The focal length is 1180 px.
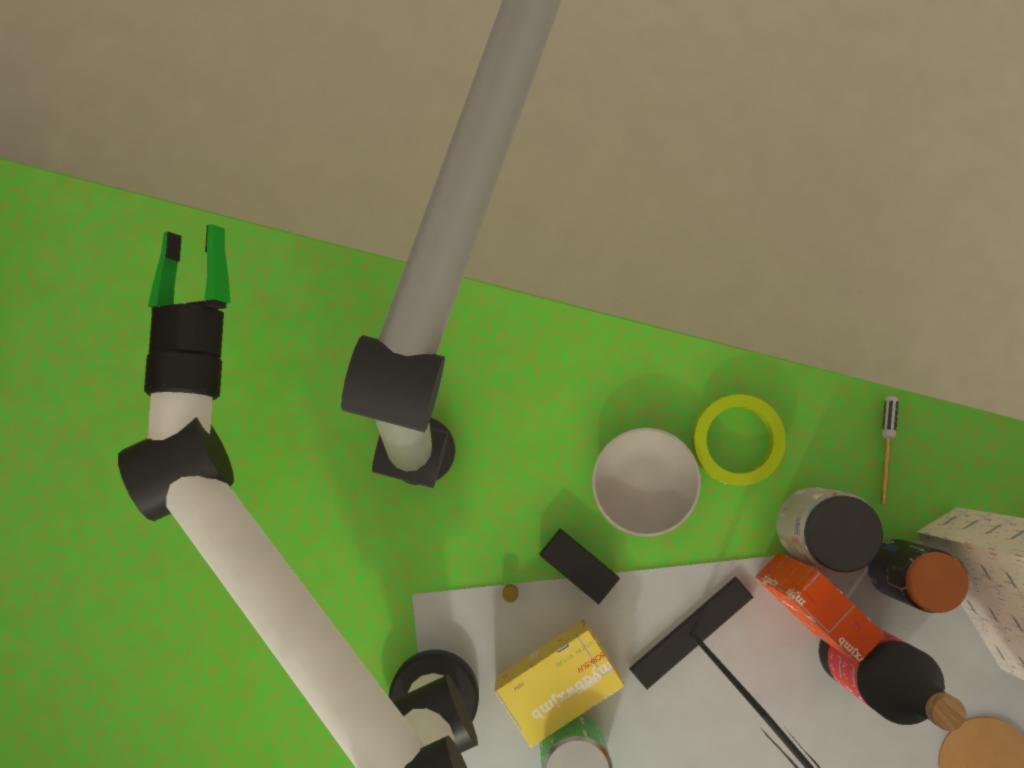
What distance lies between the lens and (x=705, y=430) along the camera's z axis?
1.333m

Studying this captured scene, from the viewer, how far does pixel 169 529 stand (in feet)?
4.439

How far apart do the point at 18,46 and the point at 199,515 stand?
127.7 cm

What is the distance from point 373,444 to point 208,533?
0.298 m

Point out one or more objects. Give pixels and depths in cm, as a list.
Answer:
- bottle (896, 683): 112.3 cm
- screwdriver (889, 435): 134.1 cm

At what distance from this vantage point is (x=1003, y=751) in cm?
133.4

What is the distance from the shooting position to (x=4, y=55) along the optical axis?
6.612 ft

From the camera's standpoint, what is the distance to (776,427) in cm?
133.3

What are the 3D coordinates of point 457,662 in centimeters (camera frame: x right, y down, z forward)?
(-6.1, 30.9, 131.1)

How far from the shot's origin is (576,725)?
4.196 ft

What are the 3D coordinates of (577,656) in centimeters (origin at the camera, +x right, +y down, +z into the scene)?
(7.0, 29.3, 126.9)

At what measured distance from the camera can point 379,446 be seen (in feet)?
3.865

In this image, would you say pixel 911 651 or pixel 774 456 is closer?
pixel 911 651

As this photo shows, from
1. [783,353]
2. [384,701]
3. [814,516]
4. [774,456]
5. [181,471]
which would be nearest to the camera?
[384,701]

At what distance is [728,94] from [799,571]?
3.444 ft

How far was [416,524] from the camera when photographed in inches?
53.26

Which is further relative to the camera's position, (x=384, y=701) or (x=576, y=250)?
(x=576, y=250)

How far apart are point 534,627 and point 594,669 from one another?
0.104 meters
